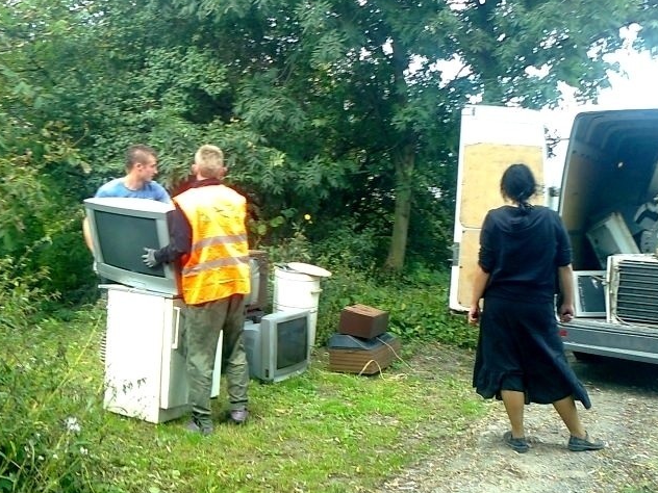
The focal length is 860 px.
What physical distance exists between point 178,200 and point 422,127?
5352mm

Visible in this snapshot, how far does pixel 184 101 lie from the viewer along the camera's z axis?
9.81m

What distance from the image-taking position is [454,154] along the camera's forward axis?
1090 centimetres

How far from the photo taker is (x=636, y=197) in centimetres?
889

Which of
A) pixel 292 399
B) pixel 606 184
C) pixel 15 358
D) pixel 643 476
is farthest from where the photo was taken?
pixel 606 184

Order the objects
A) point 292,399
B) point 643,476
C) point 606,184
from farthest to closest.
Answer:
point 606,184, point 292,399, point 643,476

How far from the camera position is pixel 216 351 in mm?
5610

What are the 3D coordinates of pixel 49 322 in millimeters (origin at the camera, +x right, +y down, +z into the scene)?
(-2147, 587, 6524)

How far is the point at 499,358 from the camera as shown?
537 cm

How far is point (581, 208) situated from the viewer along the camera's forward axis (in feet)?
28.3

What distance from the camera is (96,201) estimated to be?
19.2ft

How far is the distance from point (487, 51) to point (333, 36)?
5.85ft

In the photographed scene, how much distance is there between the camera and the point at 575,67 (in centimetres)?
948

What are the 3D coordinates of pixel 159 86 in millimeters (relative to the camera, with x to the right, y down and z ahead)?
(-1968, -1858, 9975)

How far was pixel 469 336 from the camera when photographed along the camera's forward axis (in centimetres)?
905

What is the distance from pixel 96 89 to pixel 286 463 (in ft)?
20.6

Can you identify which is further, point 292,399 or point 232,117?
point 232,117

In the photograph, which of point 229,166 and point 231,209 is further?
point 229,166

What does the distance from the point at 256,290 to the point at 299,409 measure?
55.9 inches

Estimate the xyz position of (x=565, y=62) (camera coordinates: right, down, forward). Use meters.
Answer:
(2.58, -2.00, 9.49)

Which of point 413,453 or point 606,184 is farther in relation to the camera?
point 606,184

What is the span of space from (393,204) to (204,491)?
25.9ft

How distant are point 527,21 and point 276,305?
4154mm
